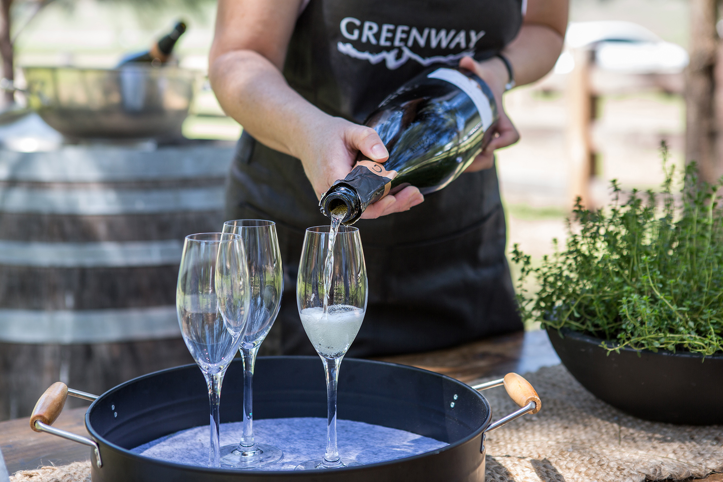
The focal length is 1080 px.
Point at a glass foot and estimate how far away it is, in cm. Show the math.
Pixel: (326, 464)
Opposite edges: (296, 466), (361, 463)
Size in the image = sqrt((361 - 296)^2 + (466 - 463)^2) = 65 px
True size ≈ 5.5 cm
Depth = focal length * true size / size in the image = 1080 * 5.5 / 65 = 91.4 cm
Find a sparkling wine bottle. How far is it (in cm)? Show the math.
Pixel: (420, 140)
Opposite edges: (329, 216), (485, 83)
Size in the image = sqrt((485 - 329)^2 + (216 - 83)^2) = 205 px
True size ≈ 21.2 cm
Depth = focal length * true size / size in the image = 1080 * 21.2 / 205 = 111.7 cm
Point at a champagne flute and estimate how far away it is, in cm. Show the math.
Pixel: (256, 330)
Opposite edges: (249, 466), (262, 221)
Size in the image = sqrt((262 - 249)^2 + (466 - 221)^2) = 245 px
True size ≈ 21.3 cm
Depth = focal length * true size / size in the image = 1080 * 21.3 / 245 = 93.9 cm
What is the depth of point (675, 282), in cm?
98.3
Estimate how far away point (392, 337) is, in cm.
124.6
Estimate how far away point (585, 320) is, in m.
1.046
